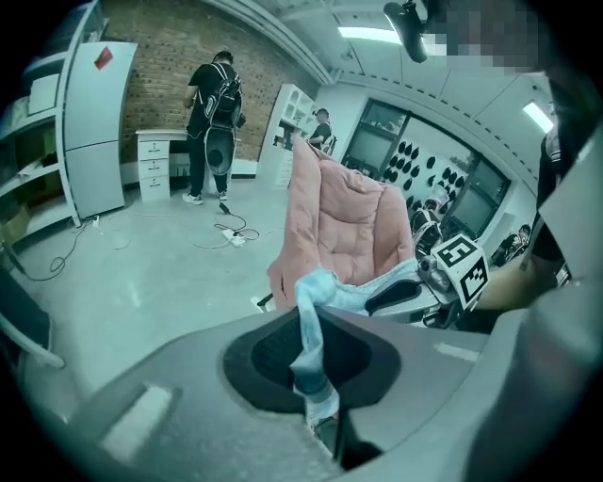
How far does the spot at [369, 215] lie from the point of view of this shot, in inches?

About 25.0 in.

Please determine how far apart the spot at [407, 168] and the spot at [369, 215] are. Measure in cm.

Somewhere around 280.8 cm.

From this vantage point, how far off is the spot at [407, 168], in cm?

Close to 236.6 cm.

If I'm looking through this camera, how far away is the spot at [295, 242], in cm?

32.2 cm.

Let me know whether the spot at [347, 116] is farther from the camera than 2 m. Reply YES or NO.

YES

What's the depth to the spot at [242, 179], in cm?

It's about 247.3 cm away.

